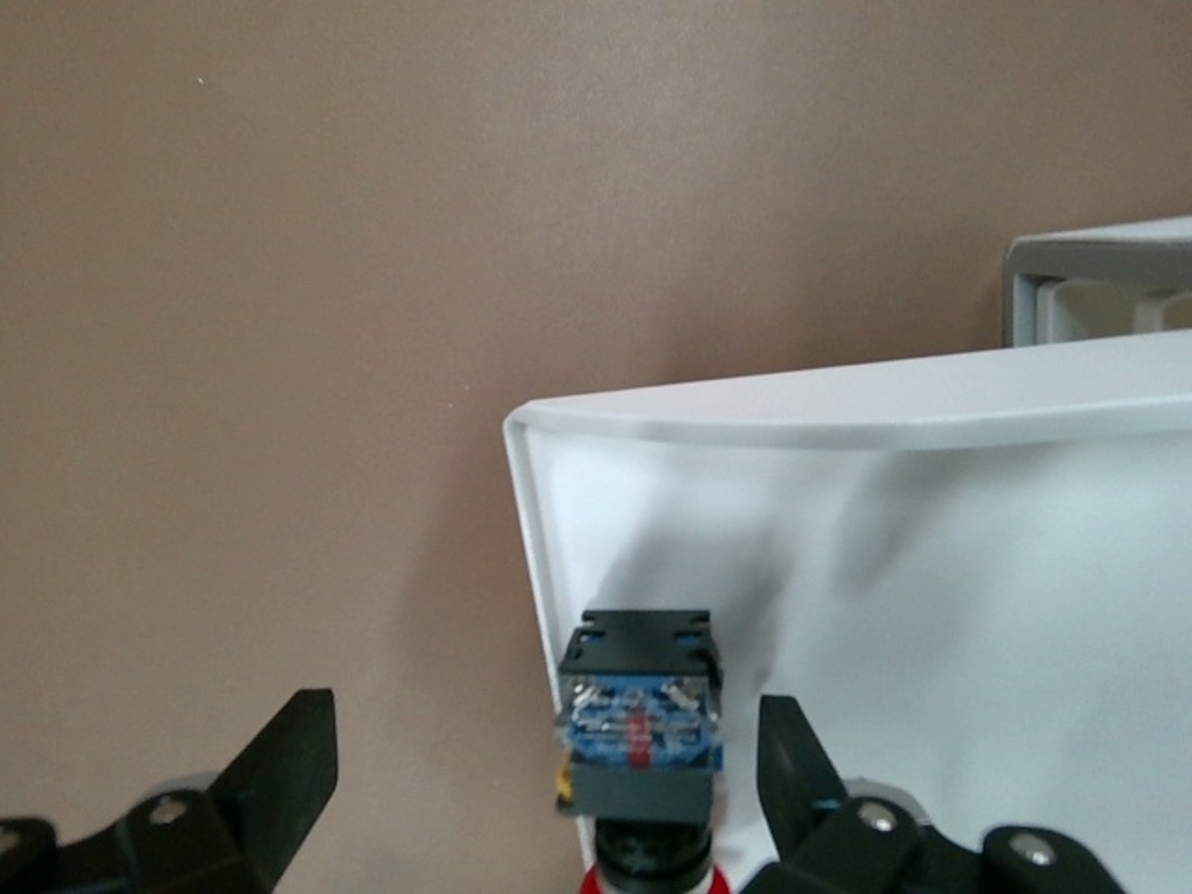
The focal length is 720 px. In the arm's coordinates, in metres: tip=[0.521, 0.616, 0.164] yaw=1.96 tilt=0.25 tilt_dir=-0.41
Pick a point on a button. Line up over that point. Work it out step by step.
Button: at (643, 725)
Where the gripper would land: (557, 701)
Offset right in the image ≈ 0.021 m
Offset up in the image ≈ -0.002 m
Image right, in the arm's axes = (cos(yaw), sin(yaw)) = (cos(1.96), sin(1.96)) = (-0.379, 0.925)
Image up, in the arm's axes = (-sin(yaw), cos(yaw)) = (-0.925, -0.379)
Move = offset right * image right + offset up * image up = 0.021 * (-0.379, 0.925) + (-0.002) * (-0.925, -0.379) = (-0.006, 0.020) m
Target = tip + move = (0.521, 0.616) + (-0.006, 0.020) = (0.515, 0.636) m
Length of the move = sqrt((-0.006)^2 + 0.020^2) = 0.021 m
Lined up before the move (within 0.02 m)? 0.021 >= 0.02, so no
